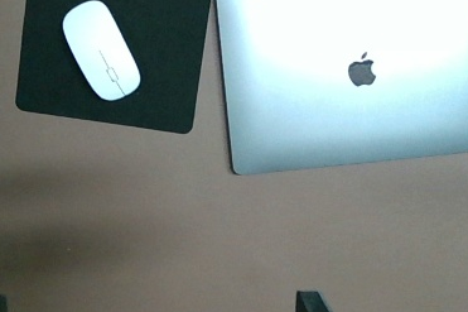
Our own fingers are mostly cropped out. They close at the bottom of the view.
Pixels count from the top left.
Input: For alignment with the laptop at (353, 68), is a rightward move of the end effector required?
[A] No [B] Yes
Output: [B] Yes
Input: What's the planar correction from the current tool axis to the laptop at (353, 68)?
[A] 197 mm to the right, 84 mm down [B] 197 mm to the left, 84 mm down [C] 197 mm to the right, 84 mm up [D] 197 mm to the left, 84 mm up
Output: [C] 197 mm to the right, 84 mm up
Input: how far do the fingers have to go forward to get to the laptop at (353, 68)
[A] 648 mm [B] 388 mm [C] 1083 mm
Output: [B] 388 mm
